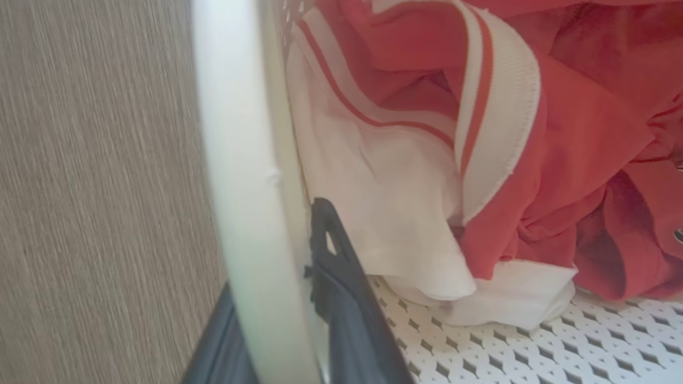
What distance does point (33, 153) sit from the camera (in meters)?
0.20

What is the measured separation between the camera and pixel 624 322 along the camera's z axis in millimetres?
177

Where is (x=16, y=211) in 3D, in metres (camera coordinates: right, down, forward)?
(-0.200, 0.013, 0.200)

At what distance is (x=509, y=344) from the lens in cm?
16.8

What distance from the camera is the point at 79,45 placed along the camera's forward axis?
0.19 metres

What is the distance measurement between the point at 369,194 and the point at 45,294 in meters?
0.22

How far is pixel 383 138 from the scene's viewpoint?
0.15m

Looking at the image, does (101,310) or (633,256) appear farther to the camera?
(101,310)

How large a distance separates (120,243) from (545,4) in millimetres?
258

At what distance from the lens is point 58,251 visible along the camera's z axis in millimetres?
210

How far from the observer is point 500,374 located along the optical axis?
0.15m

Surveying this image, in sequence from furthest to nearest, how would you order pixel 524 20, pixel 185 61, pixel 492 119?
1. pixel 185 61
2. pixel 524 20
3. pixel 492 119

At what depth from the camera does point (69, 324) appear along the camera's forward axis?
22.0cm

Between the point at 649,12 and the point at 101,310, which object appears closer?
the point at 649,12

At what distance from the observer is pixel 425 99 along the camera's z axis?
0.15m

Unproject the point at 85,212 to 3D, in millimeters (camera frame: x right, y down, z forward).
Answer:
(-159, 13, 208)

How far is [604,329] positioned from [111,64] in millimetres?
291

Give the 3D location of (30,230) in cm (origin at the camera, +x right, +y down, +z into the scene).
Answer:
(-19.3, 2.4, 20.3)

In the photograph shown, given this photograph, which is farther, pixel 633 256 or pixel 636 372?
pixel 633 256

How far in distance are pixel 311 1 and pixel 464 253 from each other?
122mm

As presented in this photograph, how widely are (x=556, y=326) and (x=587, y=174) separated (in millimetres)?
72

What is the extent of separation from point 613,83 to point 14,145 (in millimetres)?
323

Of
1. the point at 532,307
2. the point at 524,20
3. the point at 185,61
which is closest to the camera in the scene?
the point at 524,20
